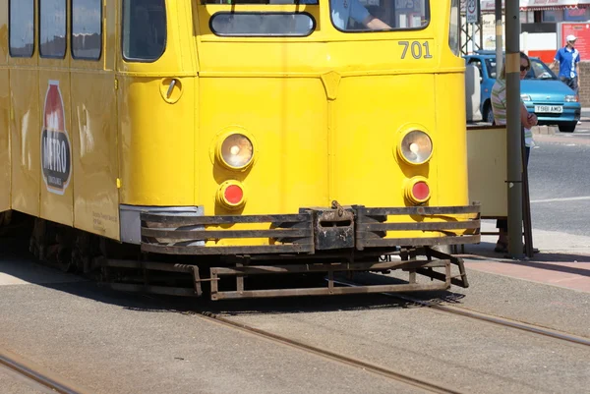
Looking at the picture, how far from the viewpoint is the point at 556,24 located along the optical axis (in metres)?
56.2

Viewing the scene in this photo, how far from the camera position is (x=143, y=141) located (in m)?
12.0

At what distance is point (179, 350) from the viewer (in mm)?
10712

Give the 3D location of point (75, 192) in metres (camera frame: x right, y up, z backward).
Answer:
(-1.63, 0.04, -13.46)

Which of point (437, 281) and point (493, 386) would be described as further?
point (437, 281)

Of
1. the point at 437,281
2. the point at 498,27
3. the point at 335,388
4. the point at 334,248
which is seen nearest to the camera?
the point at 335,388

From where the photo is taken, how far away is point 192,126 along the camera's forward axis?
39.2 feet

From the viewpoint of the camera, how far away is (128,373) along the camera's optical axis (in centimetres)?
986

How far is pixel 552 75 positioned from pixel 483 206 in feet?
71.0

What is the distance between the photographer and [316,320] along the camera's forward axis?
12.0m

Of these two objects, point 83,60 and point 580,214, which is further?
point 580,214

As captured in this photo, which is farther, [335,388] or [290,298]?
[290,298]

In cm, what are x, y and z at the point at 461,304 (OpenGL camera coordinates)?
(118, -76, -1285)

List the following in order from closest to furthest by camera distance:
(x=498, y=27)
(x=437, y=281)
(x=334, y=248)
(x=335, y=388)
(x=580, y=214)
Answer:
(x=335, y=388) → (x=334, y=248) → (x=437, y=281) → (x=580, y=214) → (x=498, y=27)

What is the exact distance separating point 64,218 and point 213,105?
2.29 meters

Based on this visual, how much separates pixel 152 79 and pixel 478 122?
26.5 m

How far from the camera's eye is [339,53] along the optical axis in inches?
484

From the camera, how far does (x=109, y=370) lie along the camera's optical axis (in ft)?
32.7

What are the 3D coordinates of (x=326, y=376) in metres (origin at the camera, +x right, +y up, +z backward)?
(0.17, -0.96, -9.67)

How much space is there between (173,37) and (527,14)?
47.5 meters

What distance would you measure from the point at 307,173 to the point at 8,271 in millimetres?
4224

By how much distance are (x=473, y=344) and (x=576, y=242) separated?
7.07 meters

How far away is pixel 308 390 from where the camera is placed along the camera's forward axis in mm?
9238
